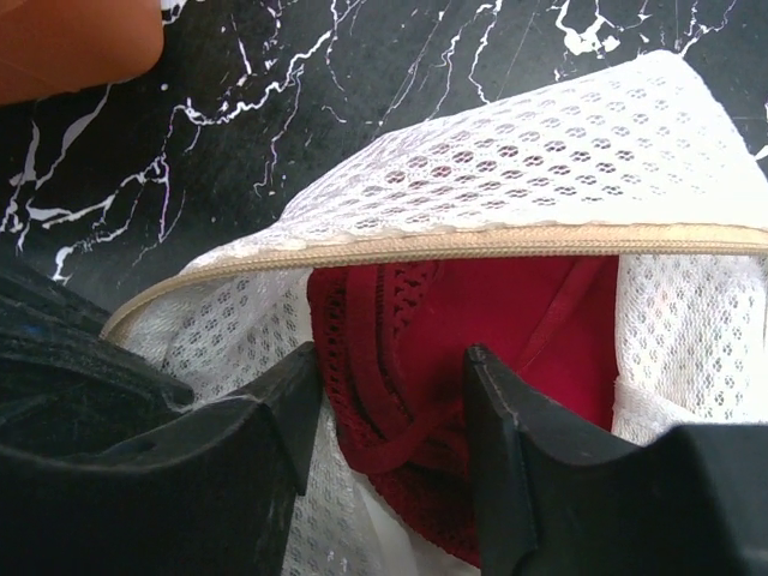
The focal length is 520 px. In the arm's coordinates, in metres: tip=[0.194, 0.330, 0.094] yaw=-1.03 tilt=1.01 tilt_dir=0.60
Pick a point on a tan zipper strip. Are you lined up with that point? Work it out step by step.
Tan zipper strip: pixel (594, 239)
Going straight down, the gripper lands at: (389, 354)
Offset right in the image ≈ 0.043 m
Offset up in the image ≈ 0.019 m
Image right, in the arm's axes = (cos(yaw), sin(yaw)) = (cos(-1.03), sin(-1.03)) = (0.515, -0.857)
Image up, in the arm's axes = (-sin(yaw), cos(yaw)) = (0.857, 0.515)
Move = offset right × image right + offset up × image up = 0.043 × (0.515, -0.857) + 0.019 × (0.857, 0.515) = (0.038, -0.027) m
Target = tip + move = (0.194, 0.330) + (0.038, -0.027) = (0.232, 0.303) m
Length of the move = √(0.038² + (-0.027)²) = 0.047 m
Lined up (within 0.02 m)? 0.047 ≥ 0.02, so no
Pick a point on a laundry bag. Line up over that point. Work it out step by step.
Laundry bag: pixel (598, 168)
Going straight down, the gripper lands at: (389, 354)
Offset right in the image ≈ 0.046 m
Offset up in the image ≈ 0.033 m
Image right, in the arm's axes = (cos(yaw), sin(yaw)) = (cos(-1.03), sin(-1.03)) = (0.515, -0.857)
Image up, in the arm's axes = (-sin(yaw), cos(yaw)) = (0.857, 0.515)
Move = offset right × image right + offset up × image up = 0.046 × (0.515, -0.857) + 0.033 × (0.857, 0.515) = (0.052, -0.022) m
Target = tip + move = (0.194, 0.330) + (0.052, -0.022) = (0.246, 0.308) m
Length of the move = √(0.052² + (-0.022)²) = 0.056 m
Lined up to begin with (within 0.02 m)? 0.056 ≥ 0.02, so no
